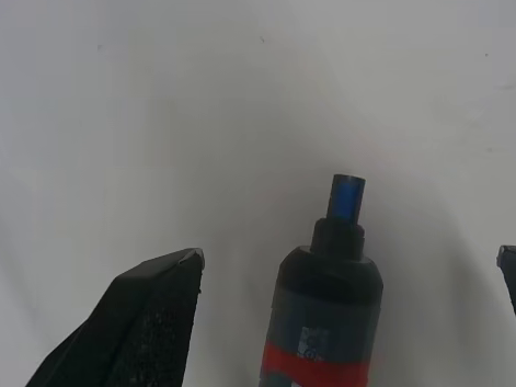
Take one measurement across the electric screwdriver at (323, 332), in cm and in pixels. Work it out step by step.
Real size ≈ 3.1 cm
Endpoints: (269, 326), (374, 338)
Apparent size = √((374 - 269)² + (338 - 326)²) = 106 px
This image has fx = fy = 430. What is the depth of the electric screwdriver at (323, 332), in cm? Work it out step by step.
Depth = focal length × real size / apparent size = 430 × 3.1 / 106 = 12.6 cm
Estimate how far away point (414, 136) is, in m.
0.141
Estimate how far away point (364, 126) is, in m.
0.143
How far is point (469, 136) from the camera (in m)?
0.139
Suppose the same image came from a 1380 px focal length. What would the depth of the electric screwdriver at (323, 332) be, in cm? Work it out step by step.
Depth = focal length × real size / apparent size = 1380 × 3.1 / 106 = 40.4 cm
